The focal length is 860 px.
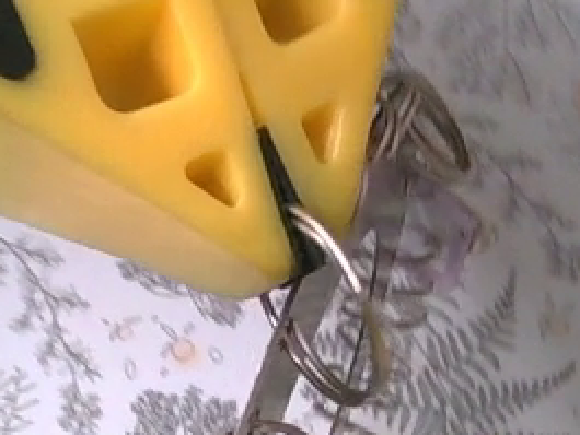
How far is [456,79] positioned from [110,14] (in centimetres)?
35.1

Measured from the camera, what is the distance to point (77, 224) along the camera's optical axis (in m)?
0.093

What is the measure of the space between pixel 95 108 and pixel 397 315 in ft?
0.935

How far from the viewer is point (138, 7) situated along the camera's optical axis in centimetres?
8.0

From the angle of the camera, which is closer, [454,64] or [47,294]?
[47,294]

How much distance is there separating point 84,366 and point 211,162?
27.7 cm

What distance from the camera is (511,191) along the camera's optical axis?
381mm

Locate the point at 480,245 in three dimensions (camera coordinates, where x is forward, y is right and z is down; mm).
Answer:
(367, 76, 11)

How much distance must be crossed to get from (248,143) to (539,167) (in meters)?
0.320

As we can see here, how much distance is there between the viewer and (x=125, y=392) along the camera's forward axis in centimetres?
33.7

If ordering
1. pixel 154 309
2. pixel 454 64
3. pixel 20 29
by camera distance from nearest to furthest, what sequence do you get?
pixel 20 29 < pixel 154 309 < pixel 454 64

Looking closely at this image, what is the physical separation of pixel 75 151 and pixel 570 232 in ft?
1.052

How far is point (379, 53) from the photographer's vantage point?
94 mm

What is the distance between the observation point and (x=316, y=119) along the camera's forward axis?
0.301ft

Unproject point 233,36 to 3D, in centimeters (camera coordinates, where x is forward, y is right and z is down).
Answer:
(8.5, -0.6, -1.8)

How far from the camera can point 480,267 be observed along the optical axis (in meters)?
0.363

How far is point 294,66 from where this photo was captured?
0.290 feet

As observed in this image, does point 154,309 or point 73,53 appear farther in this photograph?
point 154,309

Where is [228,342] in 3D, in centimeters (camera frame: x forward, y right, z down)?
(34.8, -2.5, 5.0)

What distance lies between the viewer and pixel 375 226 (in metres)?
0.374

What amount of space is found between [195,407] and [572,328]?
0.479ft

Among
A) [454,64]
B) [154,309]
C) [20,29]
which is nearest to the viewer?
[20,29]
